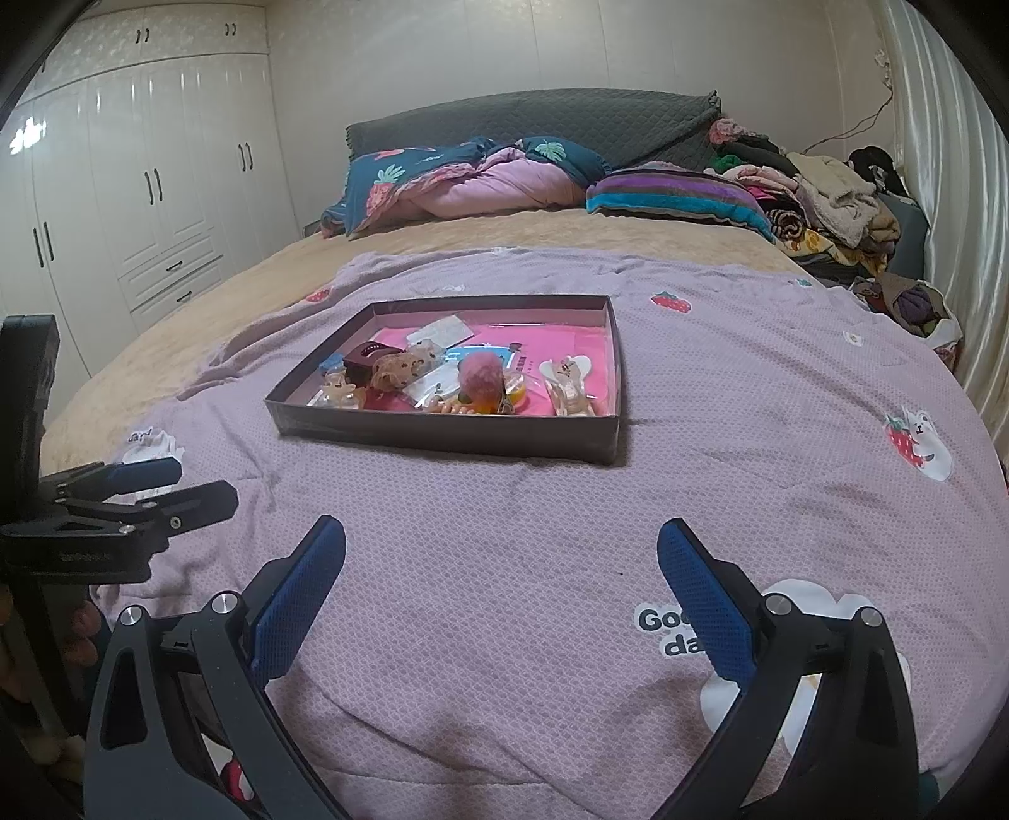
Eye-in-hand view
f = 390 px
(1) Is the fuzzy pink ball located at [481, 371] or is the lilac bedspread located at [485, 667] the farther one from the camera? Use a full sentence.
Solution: Between the lilac bedspread located at [485, 667] and the fuzzy pink ball located at [481, 371], the one that lies farther from the camera is the fuzzy pink ball.
